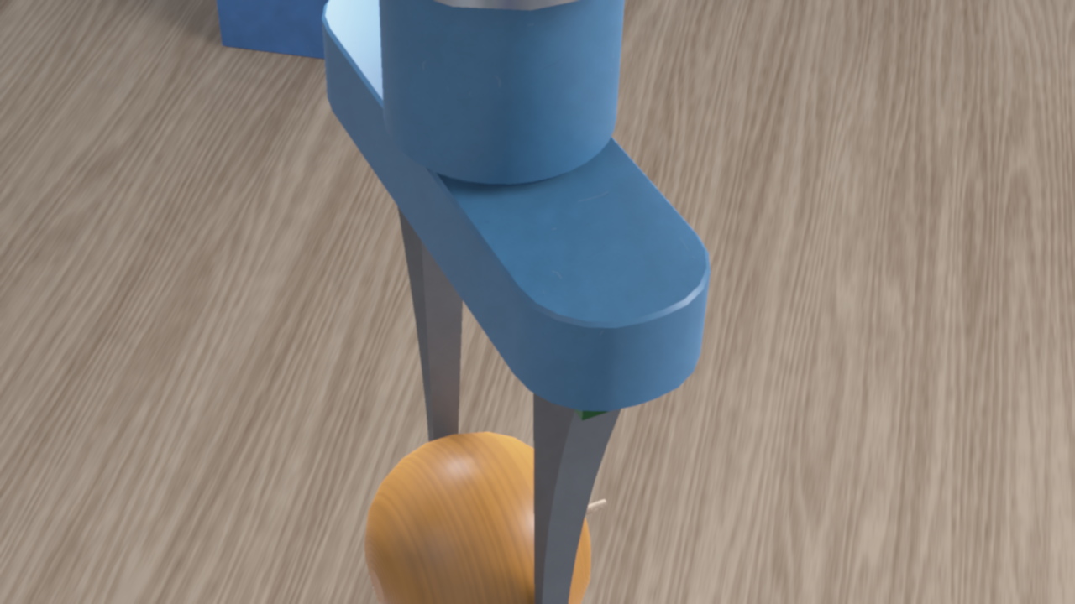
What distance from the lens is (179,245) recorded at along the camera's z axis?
6.185 ft

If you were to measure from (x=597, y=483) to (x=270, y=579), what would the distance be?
0.315 meters

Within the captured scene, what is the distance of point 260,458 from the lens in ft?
5.405

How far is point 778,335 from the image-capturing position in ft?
5.858

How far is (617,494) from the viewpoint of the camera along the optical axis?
161.7cm

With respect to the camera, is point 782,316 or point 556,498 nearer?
point 556,498

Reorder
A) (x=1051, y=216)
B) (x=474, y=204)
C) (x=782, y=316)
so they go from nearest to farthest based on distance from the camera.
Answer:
(x=474, y=204) < (x=782, y=316) < (x=1051, y=216)

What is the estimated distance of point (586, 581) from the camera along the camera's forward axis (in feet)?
1.558

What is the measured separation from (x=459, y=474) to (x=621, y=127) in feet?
5.320

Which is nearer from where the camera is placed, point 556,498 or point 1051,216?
point 556,498

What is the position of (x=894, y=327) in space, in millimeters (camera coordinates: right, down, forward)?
(368, 26, 1796)

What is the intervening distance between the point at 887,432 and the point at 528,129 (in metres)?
1.375

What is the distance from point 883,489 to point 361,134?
1283mm

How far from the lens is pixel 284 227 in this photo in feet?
6.266

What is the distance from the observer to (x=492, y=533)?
0.452 m

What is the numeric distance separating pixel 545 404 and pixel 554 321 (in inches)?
2.21

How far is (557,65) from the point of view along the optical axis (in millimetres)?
351

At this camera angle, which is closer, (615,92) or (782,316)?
(615,92)

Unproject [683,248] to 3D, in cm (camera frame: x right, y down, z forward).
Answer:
(3.0, -1.1, 35.8)

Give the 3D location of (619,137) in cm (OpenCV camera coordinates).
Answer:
(9.6, -19.3, 204.3)

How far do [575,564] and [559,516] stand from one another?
0.049 m

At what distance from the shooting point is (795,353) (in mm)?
1765

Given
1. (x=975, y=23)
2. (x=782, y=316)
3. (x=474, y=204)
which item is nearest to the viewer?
(x=474, y=204)
